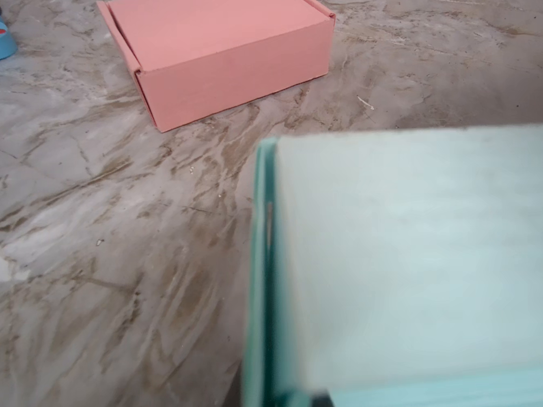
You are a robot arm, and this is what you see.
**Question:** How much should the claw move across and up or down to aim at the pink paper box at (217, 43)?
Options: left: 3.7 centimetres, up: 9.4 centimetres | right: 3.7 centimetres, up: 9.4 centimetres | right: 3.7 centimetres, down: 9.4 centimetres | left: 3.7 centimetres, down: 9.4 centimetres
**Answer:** left: 3.7 centimetres, up: 9.4 centimetres

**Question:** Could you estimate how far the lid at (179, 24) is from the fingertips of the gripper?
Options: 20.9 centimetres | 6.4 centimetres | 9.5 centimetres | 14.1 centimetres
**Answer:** 20.9 centimetres

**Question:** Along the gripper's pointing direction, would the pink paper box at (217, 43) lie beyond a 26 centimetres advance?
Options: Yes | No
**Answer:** No

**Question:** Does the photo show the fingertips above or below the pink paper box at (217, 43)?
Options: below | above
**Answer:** below

